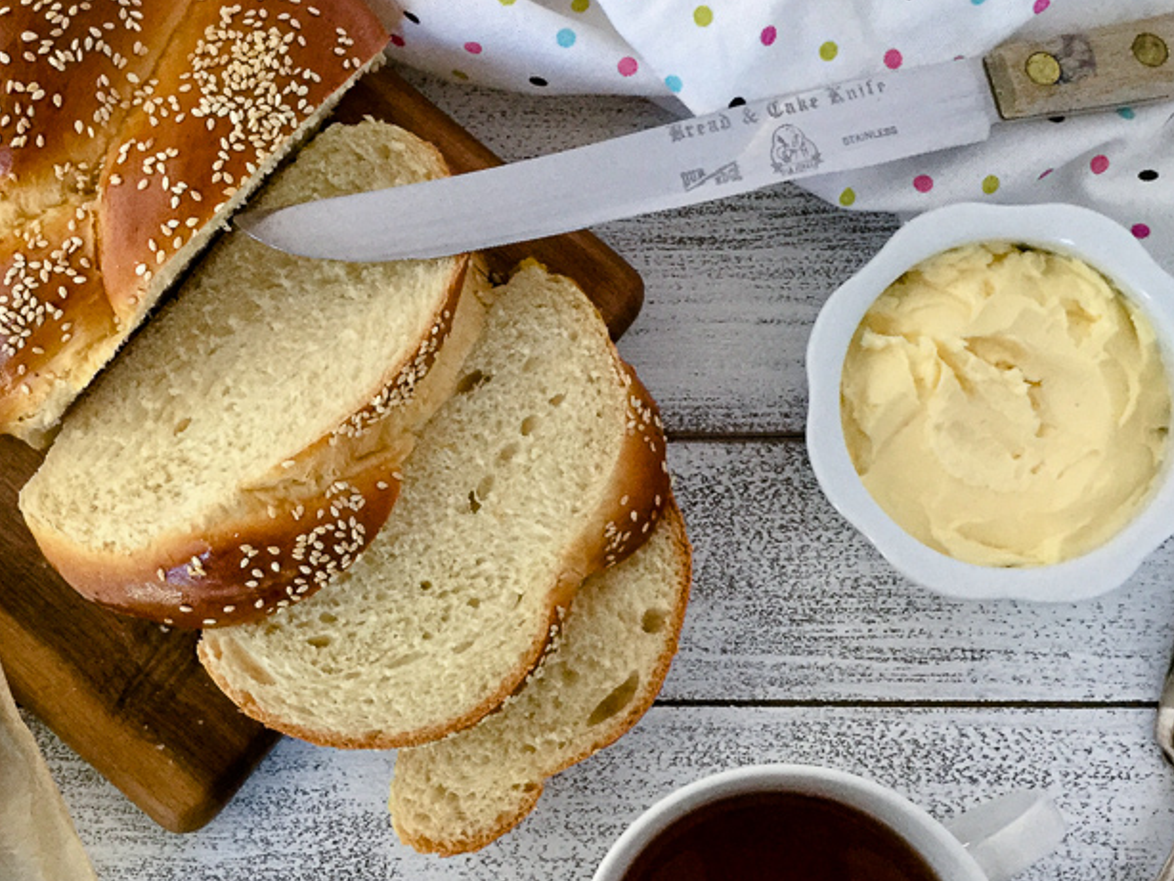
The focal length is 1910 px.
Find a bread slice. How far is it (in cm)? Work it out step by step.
Pixel: (260, 411)
Edges: (104, 601), (448, 169)
Size in the image = sqrt((448 - 104)^2 + (601 - 169)^2) = 552 px
Physical size: about 13.9 cm
Depth = focal length * physical size / size in the image = 1910 * 13.9 / 552 = 48.1 cm
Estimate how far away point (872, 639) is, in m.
0.53
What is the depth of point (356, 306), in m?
0.48
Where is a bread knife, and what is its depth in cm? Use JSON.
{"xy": [842, 127], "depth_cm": 48.4}
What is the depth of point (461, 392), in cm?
50.4
